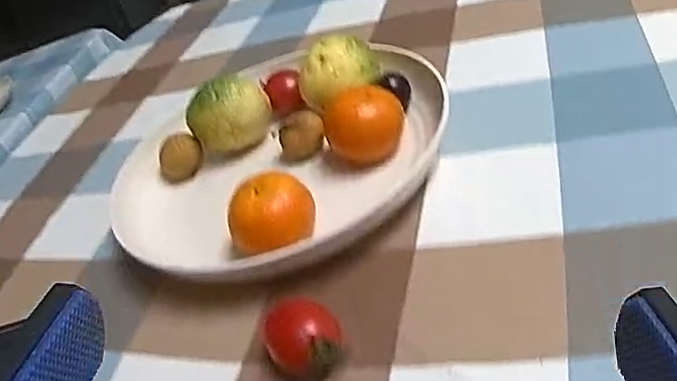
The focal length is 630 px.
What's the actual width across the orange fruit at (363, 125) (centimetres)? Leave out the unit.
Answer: 4
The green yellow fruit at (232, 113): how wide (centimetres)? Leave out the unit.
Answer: 5
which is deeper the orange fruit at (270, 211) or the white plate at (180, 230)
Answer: white plate
